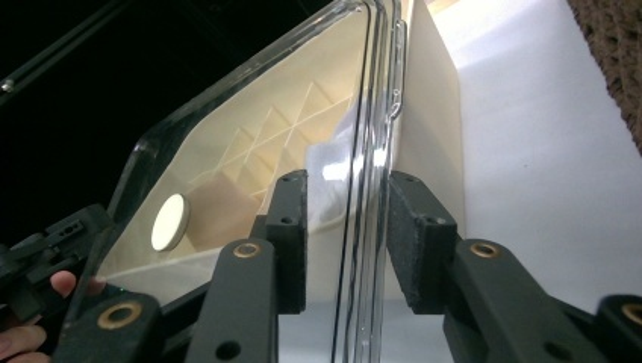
I want to know how far the spot at pixel (224,55) is from the camera.

1312 millimeters.

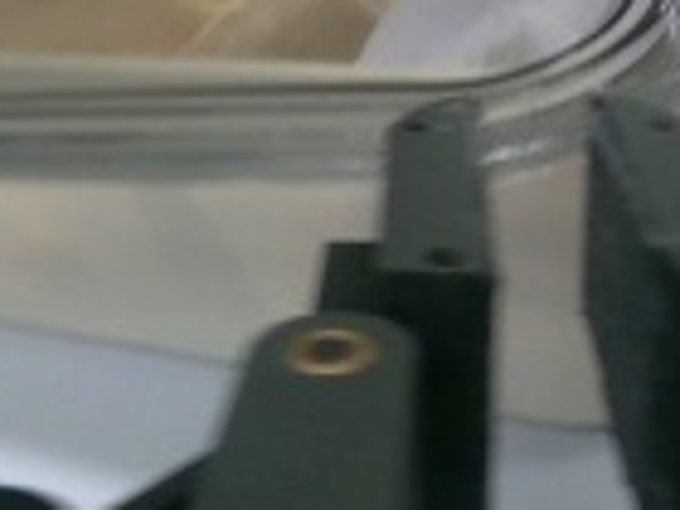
I want to know how far the spot at pixel (629,104) is from the camera.

97 millimeters.

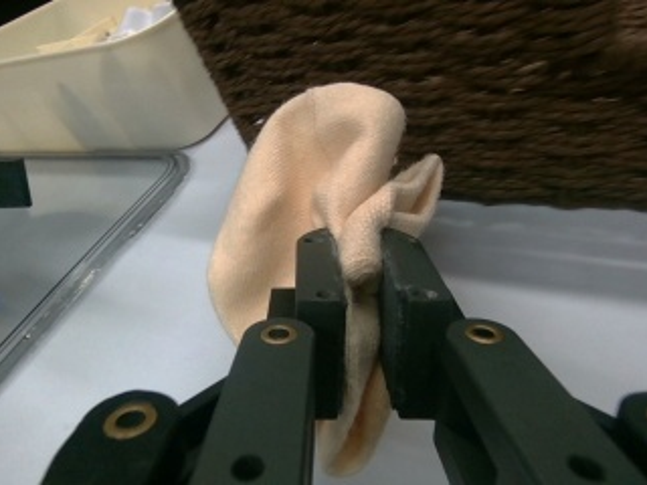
I want to know how far the spot at pixel (1,186) is from the camera.

193 millimeters.

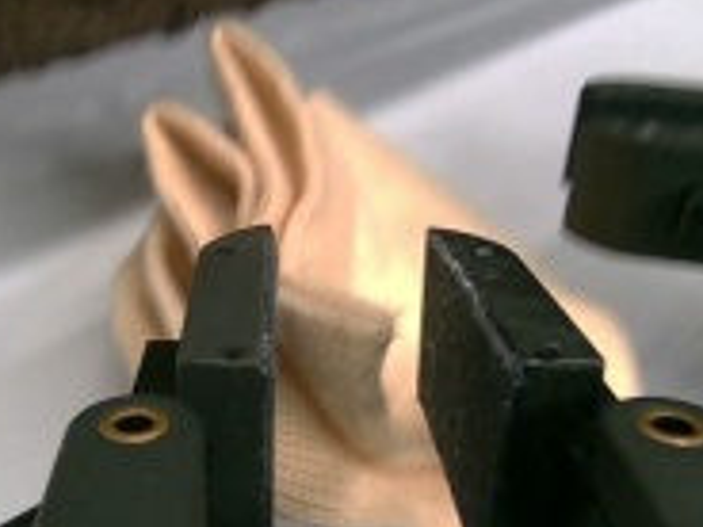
I want to know how far the spot at pixel (597,299) is from the camera.

218 millimeters.

